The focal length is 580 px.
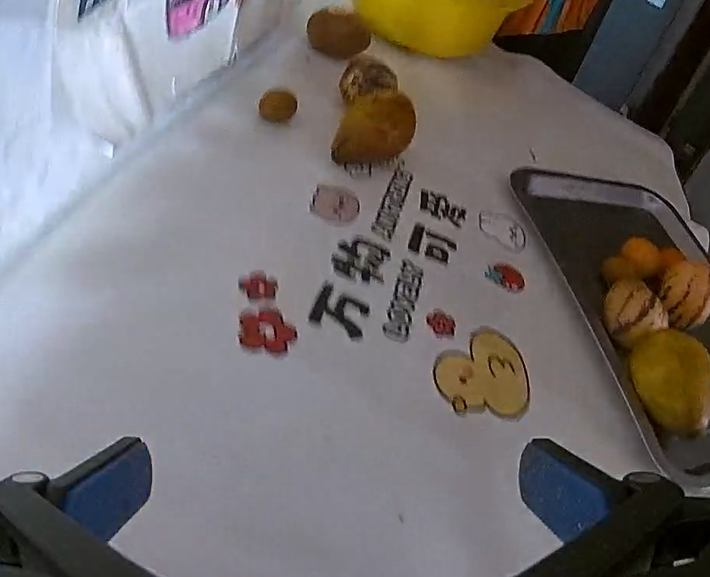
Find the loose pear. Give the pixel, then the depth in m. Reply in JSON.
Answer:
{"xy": [375, 128], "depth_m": 0.402}

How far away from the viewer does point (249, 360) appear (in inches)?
11.06

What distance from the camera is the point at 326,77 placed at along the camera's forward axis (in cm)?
51.5

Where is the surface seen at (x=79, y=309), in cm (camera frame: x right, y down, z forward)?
(-13.7, 1.0, 26.5)

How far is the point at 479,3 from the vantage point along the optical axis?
1.753ft

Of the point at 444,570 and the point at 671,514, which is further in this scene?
the point at 444,570

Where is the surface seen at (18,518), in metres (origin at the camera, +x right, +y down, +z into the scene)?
(-0.051, 0.035, 0.072)

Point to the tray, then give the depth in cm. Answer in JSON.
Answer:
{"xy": [564, 200], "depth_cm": 48.9}

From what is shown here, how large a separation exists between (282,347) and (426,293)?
0.105 meters

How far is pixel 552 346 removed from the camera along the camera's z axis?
1.170 ft

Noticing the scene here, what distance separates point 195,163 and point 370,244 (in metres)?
0.130

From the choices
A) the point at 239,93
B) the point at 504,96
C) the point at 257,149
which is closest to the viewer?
the point at 257,149

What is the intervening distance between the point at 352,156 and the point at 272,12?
6.87 inches

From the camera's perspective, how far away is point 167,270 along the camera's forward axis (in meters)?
0.301

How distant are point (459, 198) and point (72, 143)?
0.935 ft

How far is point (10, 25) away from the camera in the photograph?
195 millimetres

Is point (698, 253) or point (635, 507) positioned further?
point (698, 253)

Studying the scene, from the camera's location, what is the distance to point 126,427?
235 millimetres

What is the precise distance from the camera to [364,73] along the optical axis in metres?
0.458
